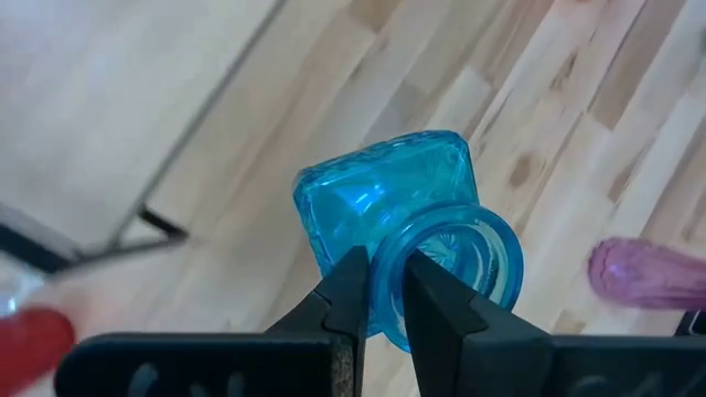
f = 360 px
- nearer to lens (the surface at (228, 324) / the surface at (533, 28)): the surface at (228, 324)
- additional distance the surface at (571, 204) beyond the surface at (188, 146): 6.5 centimetres
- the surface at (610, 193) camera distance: 38.4 centimetres
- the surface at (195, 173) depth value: 31.1 centimetres
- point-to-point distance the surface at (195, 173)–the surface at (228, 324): 13.6 centimetres
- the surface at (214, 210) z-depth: 31.3 centimetres
